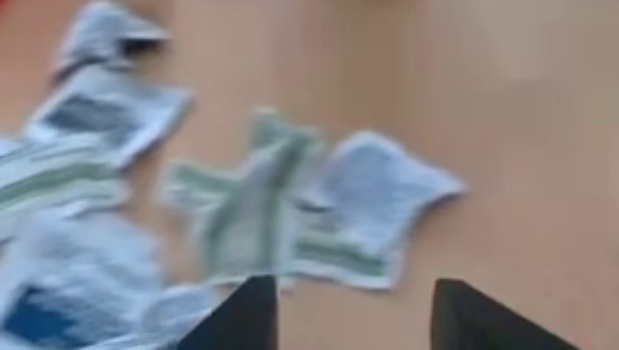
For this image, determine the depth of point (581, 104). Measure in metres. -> 0.303 metres
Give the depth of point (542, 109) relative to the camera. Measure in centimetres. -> 30.1 centimetres
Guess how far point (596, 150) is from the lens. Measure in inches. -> 11.3 inches
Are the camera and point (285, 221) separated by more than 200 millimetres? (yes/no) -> Yes
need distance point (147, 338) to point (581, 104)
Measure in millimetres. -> 203 millimetres
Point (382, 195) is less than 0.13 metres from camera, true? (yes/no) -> No
